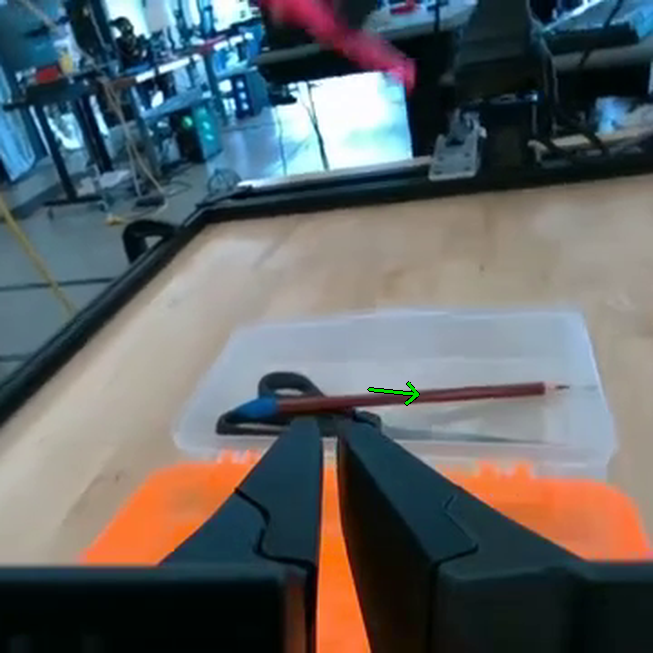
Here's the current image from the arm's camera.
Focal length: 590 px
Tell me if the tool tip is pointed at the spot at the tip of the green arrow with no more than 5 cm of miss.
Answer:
nope
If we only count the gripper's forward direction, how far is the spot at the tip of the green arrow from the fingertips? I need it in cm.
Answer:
about 21.0 cm
